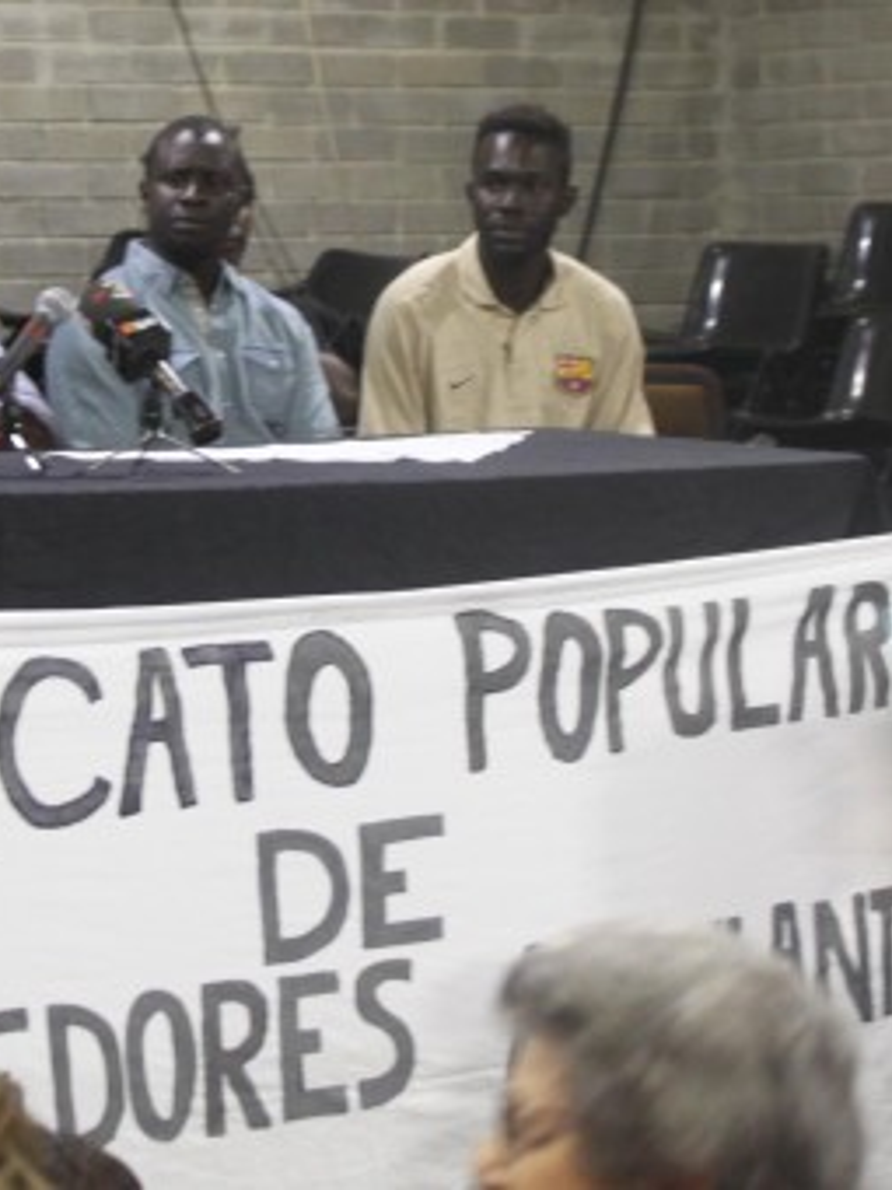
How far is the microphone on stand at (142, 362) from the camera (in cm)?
545.3
